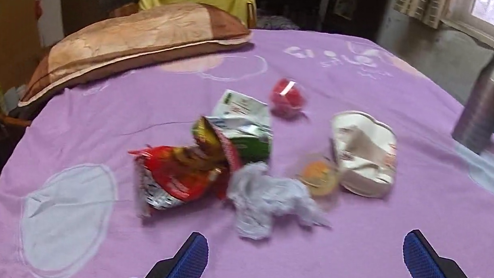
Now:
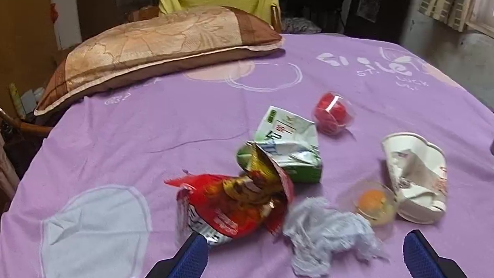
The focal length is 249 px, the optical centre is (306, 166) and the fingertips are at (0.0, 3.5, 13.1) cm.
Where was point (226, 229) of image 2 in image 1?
[177, 193]
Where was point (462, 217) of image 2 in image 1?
[414, 193]
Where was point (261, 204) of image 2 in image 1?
[208, 170]
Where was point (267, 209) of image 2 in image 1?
[213, 174]
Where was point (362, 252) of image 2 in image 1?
[302, 217]
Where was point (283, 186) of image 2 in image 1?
[225, 151]
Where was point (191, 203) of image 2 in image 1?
[147, 167]
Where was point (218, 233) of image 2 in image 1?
[170, 196]
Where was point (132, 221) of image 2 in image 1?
[101, 193]
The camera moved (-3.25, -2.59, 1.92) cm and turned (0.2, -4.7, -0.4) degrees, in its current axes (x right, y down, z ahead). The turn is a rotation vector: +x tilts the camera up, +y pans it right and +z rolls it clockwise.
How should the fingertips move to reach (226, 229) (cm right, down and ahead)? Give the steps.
Same point in image 1: (177, 193)
Lens distortion: significant, but it mostly cancels in the depth
Without the rotation = (177, 193) rotated by (-0.2, 4.7, 0.4) degrees = (202, 192)
Shift in y = 192 - 229 = -37 px
Pixels from centre = 192 - 166 = 26 px
Depth = (focal length × move down - pixels from centre × move ahead) / shift = (249 × (-2.59) - 26 × 1.92) / (-37) = (-644.91 - 49.92) / (-37) = -694.83 / (-37) = 18.8 cm
Right of the camera ≈ -6.4 cm
Down from the camera ≈ 5.1 cm
From the fingertips = (right, down, depth) - fingertips = (-6.4, 5.1, 18.8) - (0.0, 3.5, 13.1) = (-6.4, 1.6, 5.7) cm
Would the fingertips close on that exact spot? no
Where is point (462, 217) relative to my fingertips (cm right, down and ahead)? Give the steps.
Same point in image 1: (414, 193)
Lens distortion: too large to triangulate
Depth ≈ 24.4 cm
Right of the camera ≈ 18.2 cm
Down from the camera ≈ 6.0 cm
From the fingertips = (right, down, depth) - fingertips = (18.2, 6.0, 24.4) - (0.0, 3.5, 13.1) = (18.2, 2.5, 11.3) cm
Would the fingertips close on that exact spot? no
